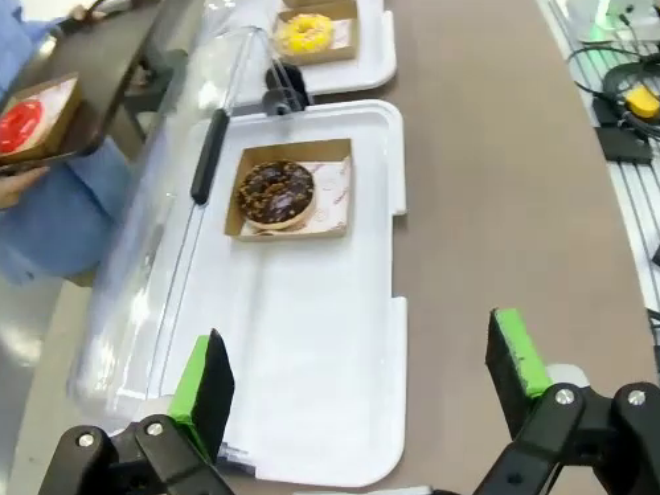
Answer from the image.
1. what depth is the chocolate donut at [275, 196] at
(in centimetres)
53.8
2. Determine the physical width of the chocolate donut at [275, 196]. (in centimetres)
9.1
